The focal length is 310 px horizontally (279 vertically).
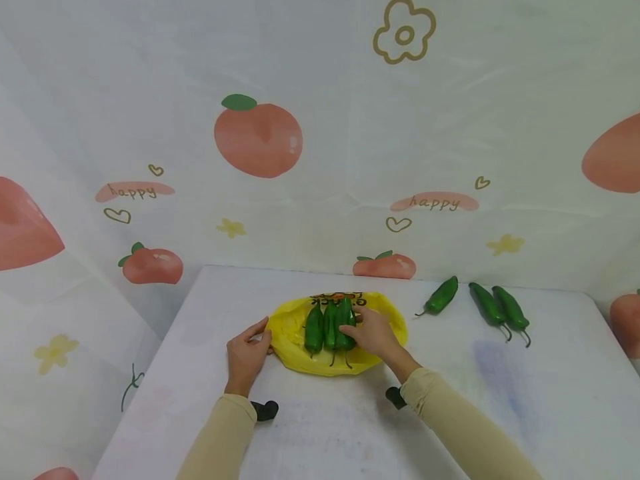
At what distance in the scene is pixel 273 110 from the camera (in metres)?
0.497

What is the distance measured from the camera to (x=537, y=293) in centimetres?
76.4

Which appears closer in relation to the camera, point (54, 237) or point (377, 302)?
point (54, 237)

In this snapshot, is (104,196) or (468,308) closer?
(104,196)

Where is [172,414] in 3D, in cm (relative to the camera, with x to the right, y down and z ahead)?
(-28.1, 36.8, 59.0)

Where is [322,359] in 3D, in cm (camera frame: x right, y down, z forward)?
(0.4, 27.7, 65.0)

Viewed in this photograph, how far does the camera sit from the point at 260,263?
83.9 centimetres

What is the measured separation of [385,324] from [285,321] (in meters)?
0.244

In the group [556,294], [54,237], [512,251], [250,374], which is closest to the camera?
[54,237]

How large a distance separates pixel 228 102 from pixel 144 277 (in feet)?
1.794

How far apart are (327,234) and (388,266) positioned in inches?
7.38

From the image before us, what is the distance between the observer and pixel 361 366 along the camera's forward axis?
1.992ft

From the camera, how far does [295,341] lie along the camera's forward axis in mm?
668

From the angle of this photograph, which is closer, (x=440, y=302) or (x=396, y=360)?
(x=396, y=360)

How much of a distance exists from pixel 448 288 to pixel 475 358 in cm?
17.8

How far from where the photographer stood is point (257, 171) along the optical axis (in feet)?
1.929

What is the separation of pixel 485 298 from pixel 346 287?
1.086ft

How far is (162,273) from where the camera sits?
2.638ft

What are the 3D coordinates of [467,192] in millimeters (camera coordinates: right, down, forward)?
(271, -97, 575)

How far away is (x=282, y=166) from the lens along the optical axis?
575 mm

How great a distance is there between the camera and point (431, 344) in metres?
0.679

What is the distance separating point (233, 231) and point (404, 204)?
39.8 cm

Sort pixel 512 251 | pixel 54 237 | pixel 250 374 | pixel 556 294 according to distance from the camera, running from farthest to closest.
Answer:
pixel 556 294, pixel 512 251, pixel 250 374, pixel 54 237
